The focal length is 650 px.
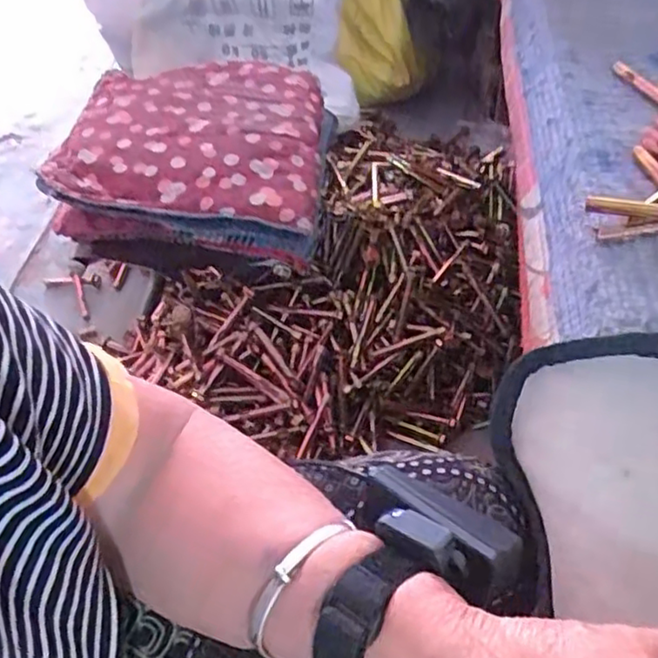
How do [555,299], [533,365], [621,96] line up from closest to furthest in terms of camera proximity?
[533,365], [555,299], [621,96]

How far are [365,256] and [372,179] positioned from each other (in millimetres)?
118

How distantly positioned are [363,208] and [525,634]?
2.248 feet

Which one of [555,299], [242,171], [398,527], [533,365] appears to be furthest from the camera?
[242,171]

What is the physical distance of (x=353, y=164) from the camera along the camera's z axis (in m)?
0.955

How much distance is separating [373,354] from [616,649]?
24.80 inches

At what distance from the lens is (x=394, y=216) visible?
0.851 metres

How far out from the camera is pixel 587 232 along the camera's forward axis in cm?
42.8

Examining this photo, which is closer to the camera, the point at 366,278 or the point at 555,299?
the point at 555,299

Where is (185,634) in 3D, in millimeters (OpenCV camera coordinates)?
(-75, 159, 340)

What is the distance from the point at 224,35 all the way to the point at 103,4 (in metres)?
0.233

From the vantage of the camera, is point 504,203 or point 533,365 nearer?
point 533,365

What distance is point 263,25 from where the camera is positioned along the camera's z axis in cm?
130.3

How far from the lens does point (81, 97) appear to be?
1.677m

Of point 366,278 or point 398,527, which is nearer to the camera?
point 398,527

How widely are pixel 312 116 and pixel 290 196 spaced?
164 mm

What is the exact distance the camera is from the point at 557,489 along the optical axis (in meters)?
0.329

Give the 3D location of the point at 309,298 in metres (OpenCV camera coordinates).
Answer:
(-0.027, -0.041, 0.883)

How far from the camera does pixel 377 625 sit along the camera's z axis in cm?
25.0

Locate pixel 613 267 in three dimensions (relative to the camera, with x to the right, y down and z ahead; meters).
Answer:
(0.175, -0.038, 0.401)

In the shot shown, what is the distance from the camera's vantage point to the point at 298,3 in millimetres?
1255

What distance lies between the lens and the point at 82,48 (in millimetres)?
1655

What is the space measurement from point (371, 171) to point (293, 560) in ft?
2.320
